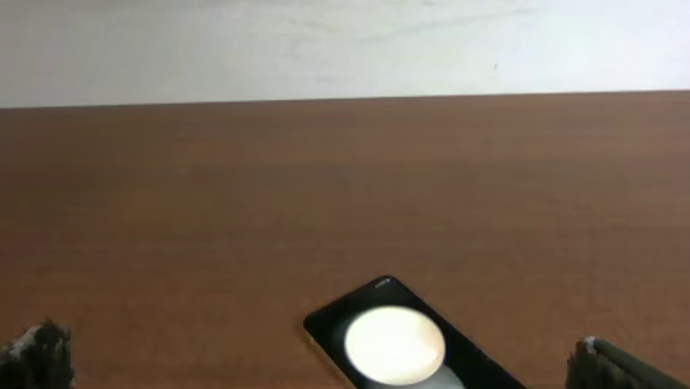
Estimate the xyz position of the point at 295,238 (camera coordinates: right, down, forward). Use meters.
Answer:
(-0.037, 0.033, 0.404)

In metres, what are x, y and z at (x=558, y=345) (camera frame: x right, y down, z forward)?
(0.122, 0.086, 0.311)

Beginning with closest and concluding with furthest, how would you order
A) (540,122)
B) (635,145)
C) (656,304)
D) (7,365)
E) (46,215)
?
(7,365) < (656,304) < (46,215) < (635,145) < (540,122)

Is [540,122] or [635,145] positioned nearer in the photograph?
[635,145]

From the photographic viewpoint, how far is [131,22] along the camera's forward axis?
57.6 cm

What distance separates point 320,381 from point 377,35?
398 millimetres

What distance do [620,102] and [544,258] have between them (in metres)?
0.300

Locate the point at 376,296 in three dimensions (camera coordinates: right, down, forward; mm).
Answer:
(20, 66, 350)

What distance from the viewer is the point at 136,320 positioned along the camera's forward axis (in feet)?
1.106

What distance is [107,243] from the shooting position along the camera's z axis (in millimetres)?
406

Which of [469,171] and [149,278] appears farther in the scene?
[469,171]

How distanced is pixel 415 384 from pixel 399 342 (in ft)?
0.098

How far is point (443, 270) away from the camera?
14.49 inches

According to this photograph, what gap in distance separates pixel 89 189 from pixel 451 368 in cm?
35.4

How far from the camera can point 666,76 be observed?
1.943 ft

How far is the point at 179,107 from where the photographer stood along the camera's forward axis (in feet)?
2.030

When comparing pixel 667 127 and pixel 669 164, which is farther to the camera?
pixel 667 127

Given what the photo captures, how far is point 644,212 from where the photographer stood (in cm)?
41.3

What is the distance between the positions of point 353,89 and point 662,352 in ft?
1.345

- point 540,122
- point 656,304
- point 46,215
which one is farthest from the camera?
point 540,122

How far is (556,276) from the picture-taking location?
359 millimetres

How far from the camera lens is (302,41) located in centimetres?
58.4

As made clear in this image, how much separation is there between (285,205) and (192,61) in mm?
259
